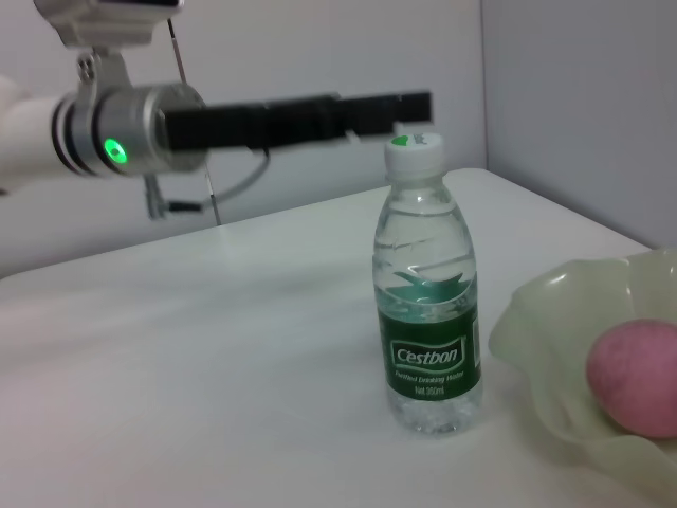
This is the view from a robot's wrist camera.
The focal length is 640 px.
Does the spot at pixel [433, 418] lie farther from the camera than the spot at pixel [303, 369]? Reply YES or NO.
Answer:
NO.
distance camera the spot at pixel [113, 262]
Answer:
About 709 mm.
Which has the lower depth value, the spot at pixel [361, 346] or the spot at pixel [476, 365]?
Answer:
The spot at pixel [476, 365].
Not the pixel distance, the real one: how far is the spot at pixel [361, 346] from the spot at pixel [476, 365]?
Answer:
About 130 mm.
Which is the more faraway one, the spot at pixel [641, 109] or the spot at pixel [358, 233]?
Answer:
The spot at pixel [358, 233].
